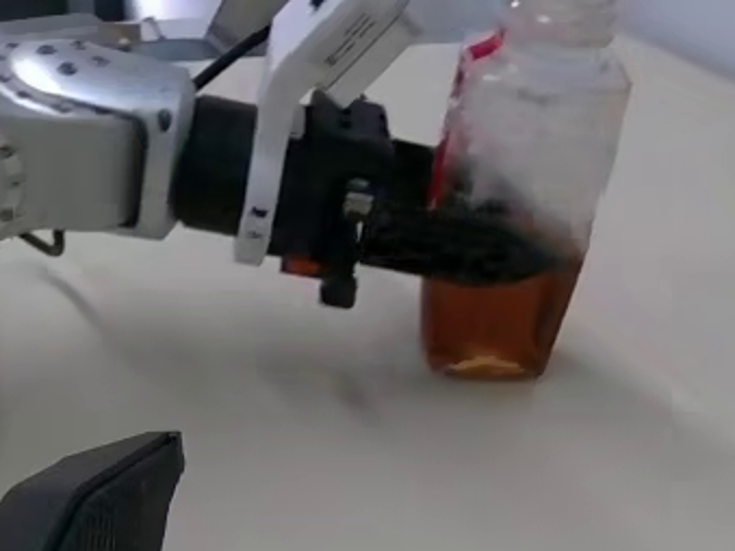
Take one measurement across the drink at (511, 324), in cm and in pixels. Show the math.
True size ≈ 6.0 cm
Edge pixels: (421, 336), (563, 318)
Size in pixels = √((563 − 421)² + (336 − 318)²) = 143 px
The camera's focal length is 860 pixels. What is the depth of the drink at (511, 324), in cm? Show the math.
Depth = focal length × true size / size in pixels = 860 × 6.0 / 143 = 36.1 cm
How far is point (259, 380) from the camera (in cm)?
35.7
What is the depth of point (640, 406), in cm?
36.2
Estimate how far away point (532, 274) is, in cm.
34.3
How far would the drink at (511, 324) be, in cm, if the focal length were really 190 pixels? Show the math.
Depth = focal length × true size / size in pixels = 190 × 6.0 / 143 = 8.0 cm
